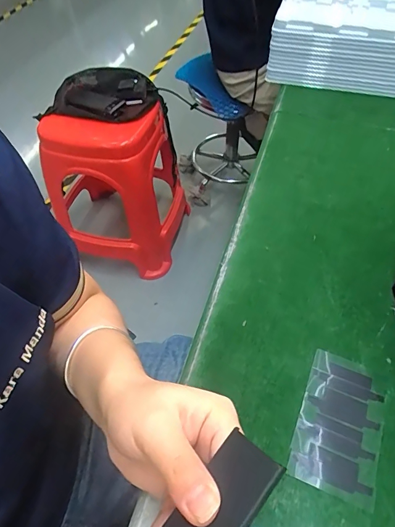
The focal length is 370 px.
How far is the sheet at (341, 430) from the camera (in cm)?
26.2
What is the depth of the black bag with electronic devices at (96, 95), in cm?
104.6
